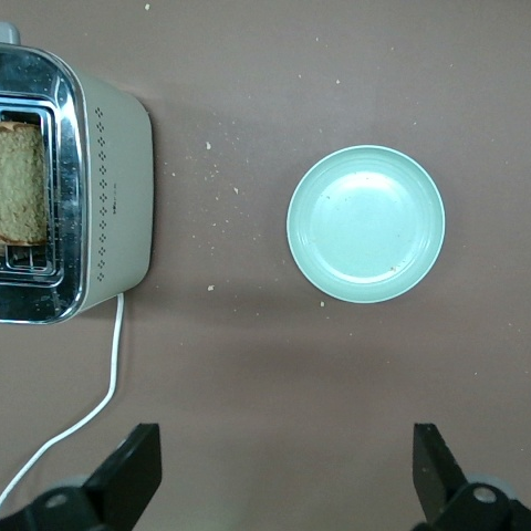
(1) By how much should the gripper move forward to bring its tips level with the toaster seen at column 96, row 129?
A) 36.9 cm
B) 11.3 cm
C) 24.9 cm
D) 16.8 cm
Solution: C
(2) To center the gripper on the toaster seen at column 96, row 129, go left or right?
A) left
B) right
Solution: A
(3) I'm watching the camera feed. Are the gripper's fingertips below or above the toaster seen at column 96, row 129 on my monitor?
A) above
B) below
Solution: B
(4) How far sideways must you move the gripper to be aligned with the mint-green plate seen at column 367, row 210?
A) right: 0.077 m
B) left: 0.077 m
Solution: A
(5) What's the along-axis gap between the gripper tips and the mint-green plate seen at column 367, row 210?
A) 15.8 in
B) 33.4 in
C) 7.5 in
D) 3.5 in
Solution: A
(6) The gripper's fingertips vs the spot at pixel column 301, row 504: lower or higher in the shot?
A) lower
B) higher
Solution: B
